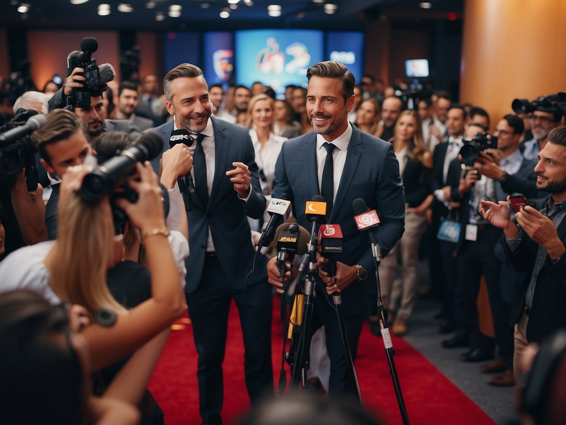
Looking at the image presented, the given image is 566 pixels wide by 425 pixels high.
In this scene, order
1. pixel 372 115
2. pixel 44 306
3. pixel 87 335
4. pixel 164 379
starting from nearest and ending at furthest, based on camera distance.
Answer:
pixel 44 306
pixel 87 335
pixel 164 379
pixel 372 115

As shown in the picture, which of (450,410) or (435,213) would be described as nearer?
(450,410)

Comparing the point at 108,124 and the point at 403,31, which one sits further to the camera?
the point at 403,31

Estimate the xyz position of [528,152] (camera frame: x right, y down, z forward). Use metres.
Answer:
(1.89, -0.46, 4.52)

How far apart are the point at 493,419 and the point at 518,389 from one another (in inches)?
91.4

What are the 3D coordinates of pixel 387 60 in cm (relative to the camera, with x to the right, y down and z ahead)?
(268, -392, 1494)

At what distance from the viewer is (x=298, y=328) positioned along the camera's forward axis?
232cm

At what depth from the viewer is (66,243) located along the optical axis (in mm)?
1348

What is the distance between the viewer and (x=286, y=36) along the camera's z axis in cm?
1716

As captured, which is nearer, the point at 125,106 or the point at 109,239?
the point at 109,239

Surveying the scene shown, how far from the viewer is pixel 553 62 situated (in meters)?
4.14

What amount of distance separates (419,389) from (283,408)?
9.90ft

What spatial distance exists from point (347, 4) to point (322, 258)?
1188cm

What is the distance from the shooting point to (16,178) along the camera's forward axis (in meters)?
2.29

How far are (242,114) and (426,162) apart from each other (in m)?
2.40

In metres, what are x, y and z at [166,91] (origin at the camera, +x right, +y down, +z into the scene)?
(-0.57, -0.59, 2.81)

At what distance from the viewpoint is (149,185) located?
4.55ft

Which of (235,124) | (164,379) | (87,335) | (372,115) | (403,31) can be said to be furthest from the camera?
(403,31)

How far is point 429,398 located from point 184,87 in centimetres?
227

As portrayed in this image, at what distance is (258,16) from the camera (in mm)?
16111

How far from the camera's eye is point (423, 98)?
7.47 meters

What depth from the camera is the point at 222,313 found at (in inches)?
113

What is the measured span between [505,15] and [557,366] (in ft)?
13.6
